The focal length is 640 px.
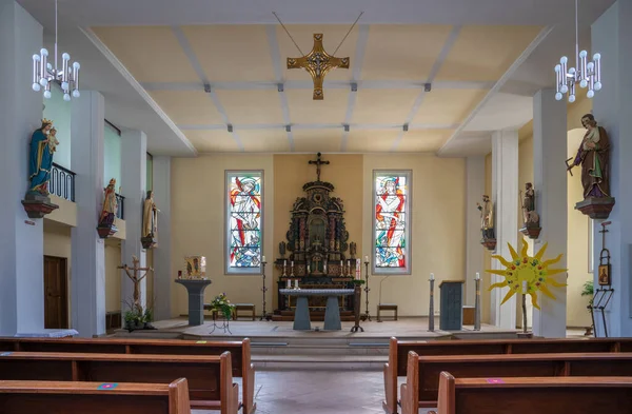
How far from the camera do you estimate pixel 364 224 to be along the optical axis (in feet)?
55.1

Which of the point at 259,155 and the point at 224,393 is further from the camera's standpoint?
the point at 259,155

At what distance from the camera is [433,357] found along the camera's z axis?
4.17 metres

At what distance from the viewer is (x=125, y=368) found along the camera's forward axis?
4.17 m

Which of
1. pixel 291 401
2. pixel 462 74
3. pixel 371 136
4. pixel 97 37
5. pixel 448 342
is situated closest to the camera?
pixel 448 342

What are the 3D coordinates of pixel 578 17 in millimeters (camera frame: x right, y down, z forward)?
(3144, -2269, 7715)

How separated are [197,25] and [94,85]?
2.68 meters

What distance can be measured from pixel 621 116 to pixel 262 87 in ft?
19.6

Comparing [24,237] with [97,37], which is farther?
[97,37]

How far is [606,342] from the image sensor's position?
5.17 metres

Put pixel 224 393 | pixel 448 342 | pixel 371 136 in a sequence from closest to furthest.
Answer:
pixel 224 393 < pixel 448 342 < pixel 371 136

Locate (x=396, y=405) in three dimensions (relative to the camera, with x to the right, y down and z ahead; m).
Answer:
(0.67, 1.64, 5.36)

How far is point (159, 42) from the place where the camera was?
30.2 ft

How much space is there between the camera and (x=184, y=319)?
15523mm

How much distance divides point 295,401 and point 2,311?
329 centimetres

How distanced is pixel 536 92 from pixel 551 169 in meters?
1.37

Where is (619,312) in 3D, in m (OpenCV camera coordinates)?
(3.35, 1.16, 7.12)

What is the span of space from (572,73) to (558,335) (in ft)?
17.4

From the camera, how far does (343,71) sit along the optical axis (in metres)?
10.3

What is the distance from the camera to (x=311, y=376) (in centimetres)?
830

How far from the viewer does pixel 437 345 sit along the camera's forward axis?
17.4 ft

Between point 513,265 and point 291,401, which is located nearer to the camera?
point 291,401

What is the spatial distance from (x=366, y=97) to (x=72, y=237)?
5.67 metres
